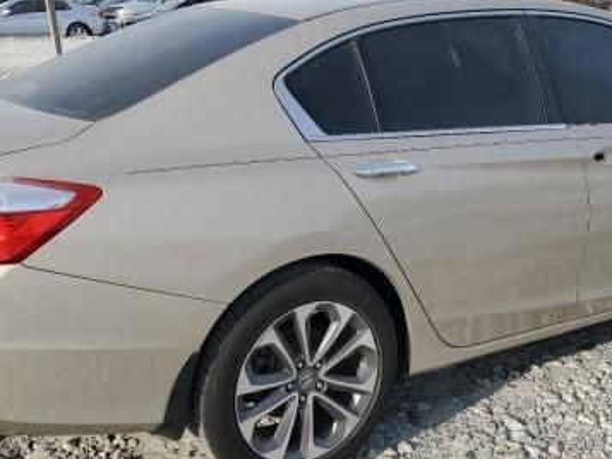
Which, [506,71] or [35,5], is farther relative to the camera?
[35,5]

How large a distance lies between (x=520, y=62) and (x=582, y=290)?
956 mm

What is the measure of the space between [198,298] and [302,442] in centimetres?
70

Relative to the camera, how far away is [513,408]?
12.4 feet

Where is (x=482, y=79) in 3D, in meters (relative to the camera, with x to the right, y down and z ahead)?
(0.68, -0.58, 3.62)

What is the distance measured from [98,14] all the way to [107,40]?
25344 millimetres

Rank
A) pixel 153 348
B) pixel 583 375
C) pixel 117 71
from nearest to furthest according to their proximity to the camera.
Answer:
1. pixel 153 348
2. pixel 117 71
3. pixel 583 375

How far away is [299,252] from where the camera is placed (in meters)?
3.01

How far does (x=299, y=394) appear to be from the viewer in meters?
3.19

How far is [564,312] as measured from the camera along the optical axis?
381 centimetres

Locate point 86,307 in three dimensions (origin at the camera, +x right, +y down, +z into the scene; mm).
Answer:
(-625, 222, 2759)

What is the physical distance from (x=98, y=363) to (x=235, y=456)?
565 mm

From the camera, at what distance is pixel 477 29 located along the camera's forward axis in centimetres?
369

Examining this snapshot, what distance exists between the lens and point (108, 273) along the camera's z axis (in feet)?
9.05

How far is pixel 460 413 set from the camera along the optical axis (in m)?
3.76

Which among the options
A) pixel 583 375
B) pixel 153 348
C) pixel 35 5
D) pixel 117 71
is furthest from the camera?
pixel 35 5

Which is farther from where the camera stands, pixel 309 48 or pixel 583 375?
pixel 583 375

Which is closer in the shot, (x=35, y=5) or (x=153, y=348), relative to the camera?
(x=153, y=348)

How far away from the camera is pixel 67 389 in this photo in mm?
2832

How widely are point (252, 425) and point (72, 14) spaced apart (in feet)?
84.9

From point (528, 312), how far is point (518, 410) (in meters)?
0.40

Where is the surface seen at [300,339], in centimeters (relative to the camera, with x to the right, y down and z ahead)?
(-2, 36, 313)

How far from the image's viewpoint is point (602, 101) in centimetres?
390
